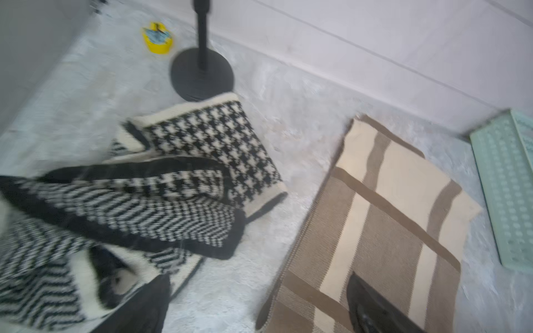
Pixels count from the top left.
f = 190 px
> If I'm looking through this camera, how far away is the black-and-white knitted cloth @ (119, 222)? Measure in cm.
roughly 18.2 centimeters
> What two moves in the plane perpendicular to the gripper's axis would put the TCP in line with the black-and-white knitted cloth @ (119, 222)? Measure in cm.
left by 13.8 centimeters / down by 3.5 centimeters
